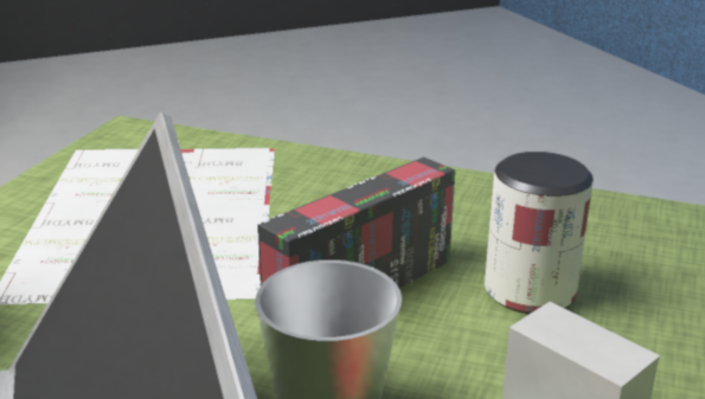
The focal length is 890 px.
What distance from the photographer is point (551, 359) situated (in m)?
0.546

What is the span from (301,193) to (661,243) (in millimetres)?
342

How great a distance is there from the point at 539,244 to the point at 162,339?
1.121 feet

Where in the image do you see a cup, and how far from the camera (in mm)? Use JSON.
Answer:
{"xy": [328, 369], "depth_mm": 512}

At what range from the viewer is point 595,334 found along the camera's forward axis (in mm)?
558

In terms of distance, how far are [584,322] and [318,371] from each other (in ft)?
0.592

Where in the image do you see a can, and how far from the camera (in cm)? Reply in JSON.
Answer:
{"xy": [537, 230], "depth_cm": 64.9}

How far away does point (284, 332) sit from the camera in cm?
50.6

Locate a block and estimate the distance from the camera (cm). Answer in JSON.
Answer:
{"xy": [578, 380], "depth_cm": 53.5}

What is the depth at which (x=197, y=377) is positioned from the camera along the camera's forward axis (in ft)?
1.147

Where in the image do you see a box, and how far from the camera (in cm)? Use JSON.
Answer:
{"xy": [370, 225], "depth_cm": 66.6}

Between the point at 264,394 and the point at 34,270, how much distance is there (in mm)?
258

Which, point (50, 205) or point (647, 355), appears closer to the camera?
point (647, 355)

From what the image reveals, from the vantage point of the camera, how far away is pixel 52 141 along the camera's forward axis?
9.132 feet

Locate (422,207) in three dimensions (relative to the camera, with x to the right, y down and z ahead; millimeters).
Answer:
(56, 7, 704)

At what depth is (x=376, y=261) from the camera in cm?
68.6

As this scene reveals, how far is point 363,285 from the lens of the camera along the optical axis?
574mm

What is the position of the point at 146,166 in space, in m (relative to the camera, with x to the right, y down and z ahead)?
(-0.122, -0.020, 0.533)

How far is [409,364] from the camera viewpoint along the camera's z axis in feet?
2.069
